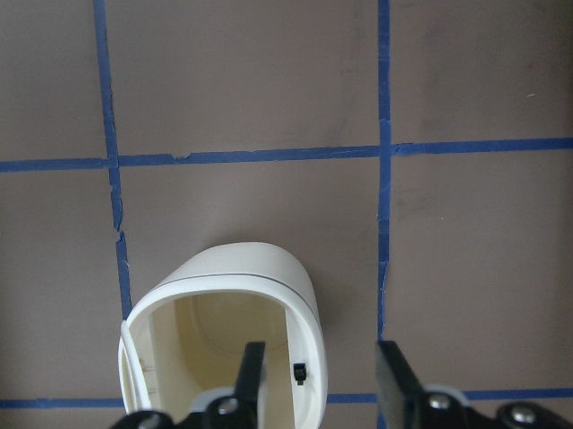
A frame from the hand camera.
* **the small black catch near (298, 371)-to-surface at (450, 234) depth gap:** 11.7 cm
